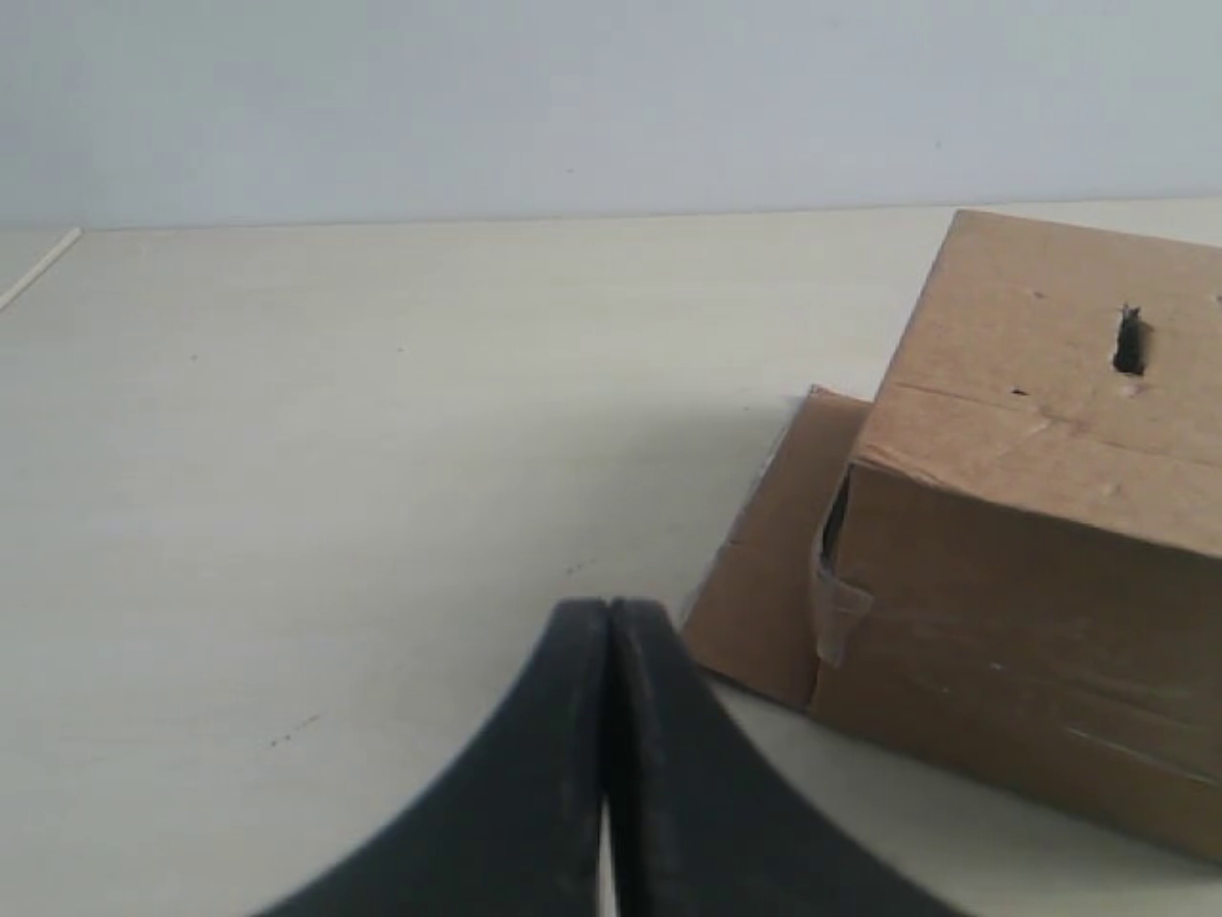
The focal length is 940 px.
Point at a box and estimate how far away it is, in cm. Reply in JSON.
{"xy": [1032, 575], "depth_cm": 25.9}
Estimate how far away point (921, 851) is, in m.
0.285
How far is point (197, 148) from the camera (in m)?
0.637
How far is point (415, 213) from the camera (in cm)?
67.0
